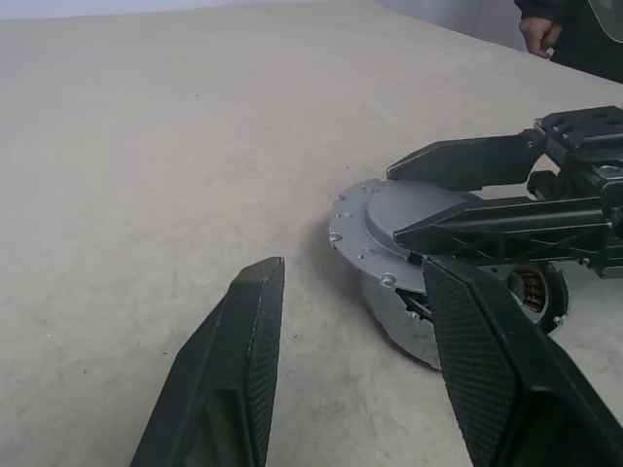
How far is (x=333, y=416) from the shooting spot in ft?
0.478

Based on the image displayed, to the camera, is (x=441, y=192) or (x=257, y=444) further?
(x=441, y=192)

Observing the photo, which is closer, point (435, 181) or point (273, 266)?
point (273, 266)

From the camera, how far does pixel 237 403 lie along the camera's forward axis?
0.060 meters

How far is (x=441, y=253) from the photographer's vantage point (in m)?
0.143

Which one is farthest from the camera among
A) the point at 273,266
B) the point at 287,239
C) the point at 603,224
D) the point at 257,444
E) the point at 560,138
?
the point at 287,239

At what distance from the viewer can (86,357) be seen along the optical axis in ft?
0.505

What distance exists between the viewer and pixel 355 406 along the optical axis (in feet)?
0.490

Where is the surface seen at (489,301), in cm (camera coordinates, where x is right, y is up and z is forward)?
(3.3, -1.2, 7.1)

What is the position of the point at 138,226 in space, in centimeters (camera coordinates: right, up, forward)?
(-10.0, 0.6, 21.7)

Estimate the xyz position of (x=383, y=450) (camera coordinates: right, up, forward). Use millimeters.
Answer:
(25, -78, 137)

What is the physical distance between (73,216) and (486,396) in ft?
0.757

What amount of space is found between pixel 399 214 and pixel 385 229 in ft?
0.045

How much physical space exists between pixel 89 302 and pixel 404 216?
15.0 cm

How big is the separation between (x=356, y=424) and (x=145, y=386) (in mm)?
83

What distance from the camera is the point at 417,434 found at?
143mm

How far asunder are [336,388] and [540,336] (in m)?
0.105

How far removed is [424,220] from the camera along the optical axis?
0.482 ft

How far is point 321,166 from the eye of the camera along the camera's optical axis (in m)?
0.281

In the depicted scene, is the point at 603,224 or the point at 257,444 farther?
the point at 603,224

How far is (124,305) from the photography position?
17.5cm

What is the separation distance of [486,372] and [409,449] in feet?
0.293

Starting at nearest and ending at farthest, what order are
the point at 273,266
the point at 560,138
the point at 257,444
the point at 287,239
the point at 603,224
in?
the point at 257,444 → the point at 273,266 → the point at 603,224 → the point at 560,138 → the point at 287,239
